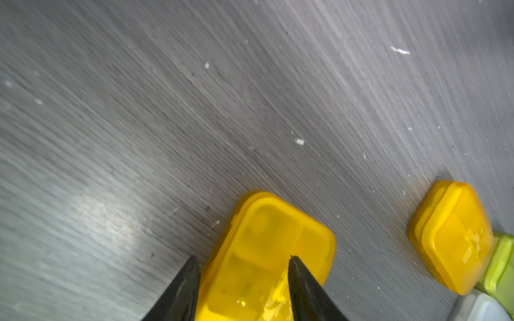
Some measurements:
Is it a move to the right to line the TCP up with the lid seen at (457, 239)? yes
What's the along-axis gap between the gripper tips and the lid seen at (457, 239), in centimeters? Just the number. 5
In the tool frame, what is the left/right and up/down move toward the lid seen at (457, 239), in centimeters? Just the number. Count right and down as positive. (18, 4)
